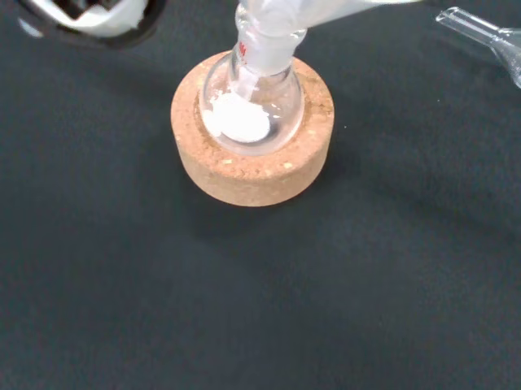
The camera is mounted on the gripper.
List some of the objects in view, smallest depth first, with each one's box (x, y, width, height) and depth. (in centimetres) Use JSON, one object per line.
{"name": "clear glass flask", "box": [199, 5, 107, 151], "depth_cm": 22.0}
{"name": "cork ring stand", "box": [171, 52, 163, 155], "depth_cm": 22.4}
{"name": "white powder", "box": [203, 93, 67, 50], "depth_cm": 22.7}
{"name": "translucent plastic funnel", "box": [436, 7, 85, 81], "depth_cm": 28.2}

